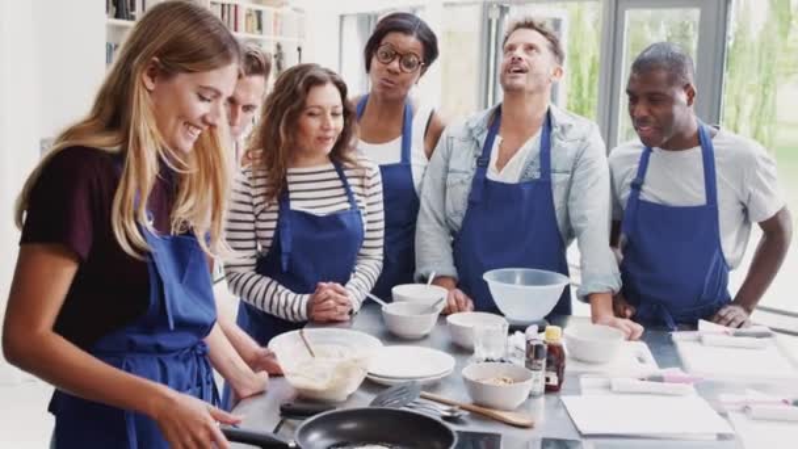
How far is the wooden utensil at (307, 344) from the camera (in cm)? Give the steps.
Edge pixels: (299, 328), (313, 357)
Physical size ≈ 6.8 cm
Size in the image = √((313 - 299)² + (357 - 328)²) = 32 px
Focal length ≈ 840 px
Distance from the camera = focal length · physical size / size in the image = 840 · 6.8 / 32 = 178.5 cm
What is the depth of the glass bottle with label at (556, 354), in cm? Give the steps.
Edge pixels: (555, 325), (555, 392)
Physical size ≈ 13.3 cm
Size in the image = 392 - 325 = 67 px
Distance from the camera = focal length · physical size / size in the image = 840 · 13.3 / 67 = 166.7 cm
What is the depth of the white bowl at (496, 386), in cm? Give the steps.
Edge pixels: (463, 381), (532, 381)
Physical size ≈ 12.9 cm
Size in the image = 532 - 463 = 69 px
Distance from the camera = focal length · physical size / size in the image = 840 · 12.9 / 69 = 157.0 cm
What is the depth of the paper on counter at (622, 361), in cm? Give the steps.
Edge pixels: (566, 366), (657, 362)
Physical size ≈ 19.8 cm
Size in the image = √((657 - 566)² + (366 - 362)²) = 91 px
Distance from the camera = focal length · physical size / size in the image = 840 · 19.8 / 91 = 182.8 cm
